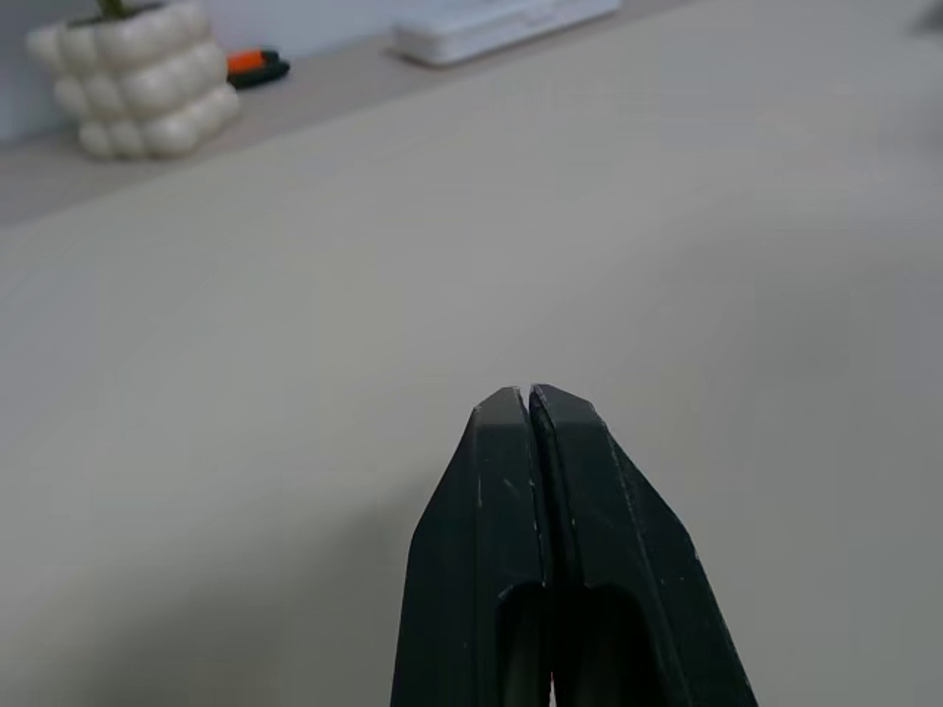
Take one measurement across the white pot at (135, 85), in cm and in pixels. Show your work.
True size ≈ 10.5 cm
Endpoints: (58, 100), (226, 69)
Apparent size = √((226 − 58)² + (100 − 69)²) = 171 px
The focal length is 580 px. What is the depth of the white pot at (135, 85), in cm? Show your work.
Depth = focal length × true size ÷ apparent size = 580 × 10.5 ÷ 171 = 35.6 cm
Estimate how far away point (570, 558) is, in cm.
6.1
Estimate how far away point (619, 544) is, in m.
0.061
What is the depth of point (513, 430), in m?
0.077
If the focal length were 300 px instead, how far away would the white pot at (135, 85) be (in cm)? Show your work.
Depth = focal length × true size ÷ apparent size = 300 × 10.5 ÷ 171 = 18.4 cm
